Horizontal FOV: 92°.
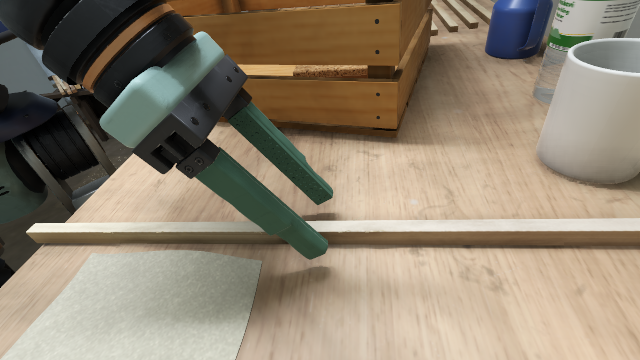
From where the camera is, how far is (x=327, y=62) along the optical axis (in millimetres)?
318

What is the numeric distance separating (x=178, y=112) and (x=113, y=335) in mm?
169

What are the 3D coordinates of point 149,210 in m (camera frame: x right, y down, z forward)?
(-0.171, 0.031, 0.313)

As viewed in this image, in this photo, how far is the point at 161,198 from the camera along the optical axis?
32.5 cm

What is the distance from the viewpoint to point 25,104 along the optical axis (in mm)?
550

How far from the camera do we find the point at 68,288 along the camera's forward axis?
248 millimetres

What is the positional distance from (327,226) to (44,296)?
0.757 feet

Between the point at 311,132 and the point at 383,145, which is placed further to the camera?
the point at 311,132

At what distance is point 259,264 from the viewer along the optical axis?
0.242 m

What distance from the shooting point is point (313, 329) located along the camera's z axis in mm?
199

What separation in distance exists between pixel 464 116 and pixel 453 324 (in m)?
0.263

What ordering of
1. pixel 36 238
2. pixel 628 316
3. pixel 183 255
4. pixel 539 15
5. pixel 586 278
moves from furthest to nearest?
pixel 539 15, pixel 36 238, pixel 183 255, pixel 586 278, pixel 628 316

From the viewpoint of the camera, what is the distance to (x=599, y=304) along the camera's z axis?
0.188 metres

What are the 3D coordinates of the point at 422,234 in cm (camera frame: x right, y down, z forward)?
(7.6, 4.0, 23.0)

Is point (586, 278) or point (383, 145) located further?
point (383, 145)

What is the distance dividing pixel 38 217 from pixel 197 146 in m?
2.269

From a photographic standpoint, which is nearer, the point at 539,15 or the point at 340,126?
the point at 340,126

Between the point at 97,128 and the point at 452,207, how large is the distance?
110.16 inches

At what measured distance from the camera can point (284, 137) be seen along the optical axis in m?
0.235

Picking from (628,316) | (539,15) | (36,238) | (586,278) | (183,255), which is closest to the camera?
(628,316)

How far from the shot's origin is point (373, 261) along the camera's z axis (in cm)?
23.2

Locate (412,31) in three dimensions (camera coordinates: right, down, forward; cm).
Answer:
(10.2, -16.3, 34.3)

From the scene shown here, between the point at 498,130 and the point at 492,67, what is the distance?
18.5cm
